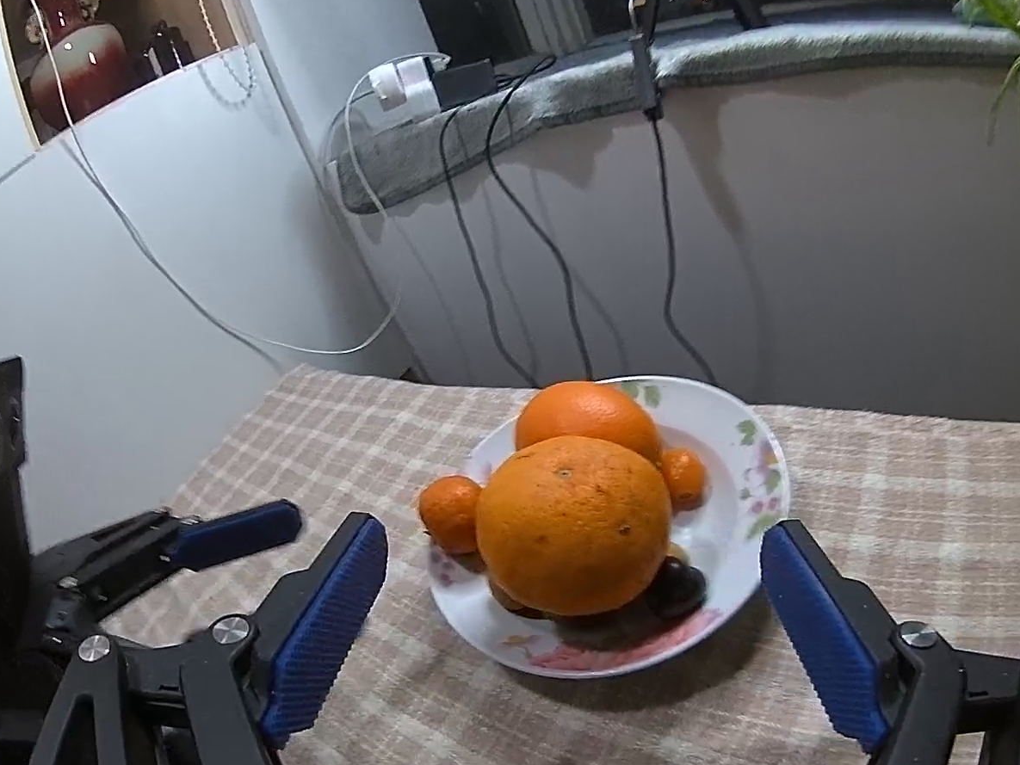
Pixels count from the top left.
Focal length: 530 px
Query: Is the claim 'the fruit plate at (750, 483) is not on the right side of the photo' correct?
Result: no
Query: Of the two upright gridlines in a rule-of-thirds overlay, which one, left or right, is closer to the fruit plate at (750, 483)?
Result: right
